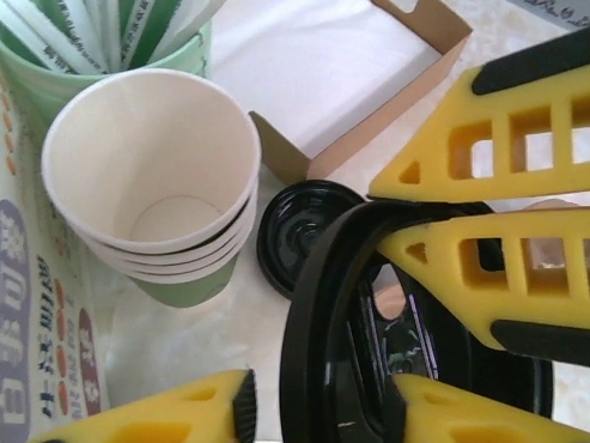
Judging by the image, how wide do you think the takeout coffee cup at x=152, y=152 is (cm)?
8.8 centimetres
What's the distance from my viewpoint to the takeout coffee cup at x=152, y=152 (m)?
0.250 metres
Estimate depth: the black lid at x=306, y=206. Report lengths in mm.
339 millimetres
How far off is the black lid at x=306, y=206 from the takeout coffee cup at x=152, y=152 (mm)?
123 millimetres
